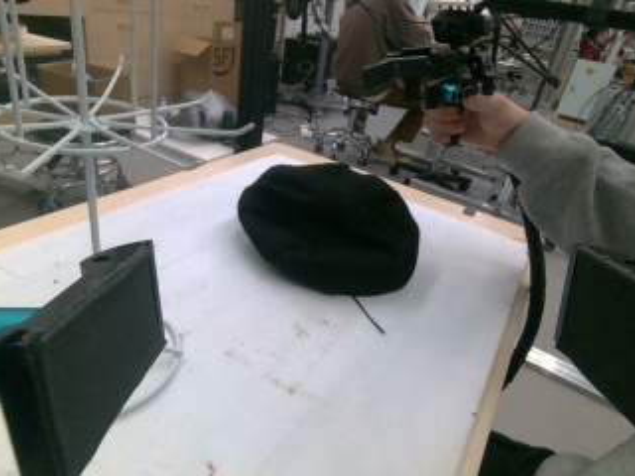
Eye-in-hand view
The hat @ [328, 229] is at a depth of 1.7 ft.
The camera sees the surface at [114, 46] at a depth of 8.3 ft.
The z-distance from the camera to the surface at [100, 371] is 0.2 ft.
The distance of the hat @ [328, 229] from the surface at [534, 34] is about 6.9 ft.
